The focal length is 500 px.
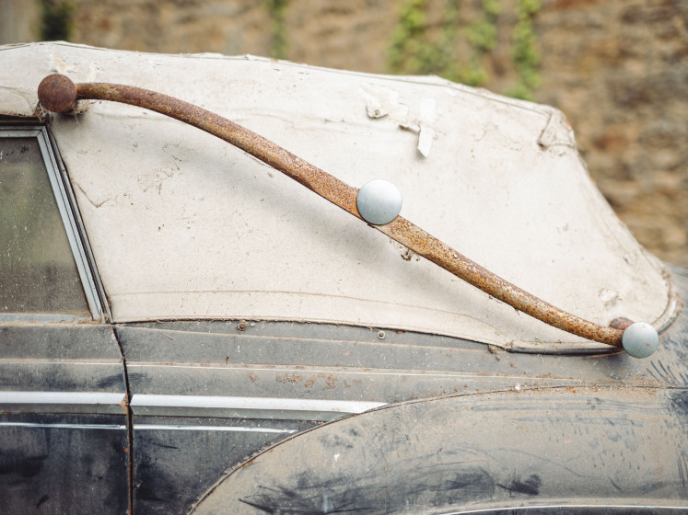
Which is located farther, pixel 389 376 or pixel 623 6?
pixel 623 6

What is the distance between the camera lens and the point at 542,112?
202 cm

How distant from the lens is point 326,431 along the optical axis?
1.36 meters

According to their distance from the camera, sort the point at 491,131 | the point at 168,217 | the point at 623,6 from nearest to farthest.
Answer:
the point at 168,217
the point at 491,131
the point at 623,6

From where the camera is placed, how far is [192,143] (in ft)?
5.31

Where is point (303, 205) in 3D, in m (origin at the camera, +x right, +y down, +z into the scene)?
(-0.13, -0.16, 1.58)

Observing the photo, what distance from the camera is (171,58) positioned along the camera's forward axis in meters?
1.83

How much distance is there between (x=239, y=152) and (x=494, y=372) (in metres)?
1.04

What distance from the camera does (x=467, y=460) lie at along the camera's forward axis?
4.37 feet

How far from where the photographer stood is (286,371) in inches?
56.0

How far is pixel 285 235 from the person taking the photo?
1.57 m

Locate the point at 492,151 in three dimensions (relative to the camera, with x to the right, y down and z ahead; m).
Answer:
(0.54, -0.39, 1.82)

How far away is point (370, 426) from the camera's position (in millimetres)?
1364

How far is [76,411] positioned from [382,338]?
2.85ft

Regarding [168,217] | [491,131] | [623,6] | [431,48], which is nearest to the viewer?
[168,217]

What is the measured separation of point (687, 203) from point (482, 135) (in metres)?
3.82

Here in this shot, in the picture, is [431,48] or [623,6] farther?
[431,48]

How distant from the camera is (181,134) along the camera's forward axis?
5.33ft

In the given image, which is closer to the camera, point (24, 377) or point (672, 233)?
point (24, 377)

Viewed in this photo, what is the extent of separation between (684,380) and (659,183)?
12.8ft

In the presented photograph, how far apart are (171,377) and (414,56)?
5.24m

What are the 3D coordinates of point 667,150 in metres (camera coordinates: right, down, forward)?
(3.00, -1.00, 4.57)

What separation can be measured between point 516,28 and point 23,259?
5.10 m
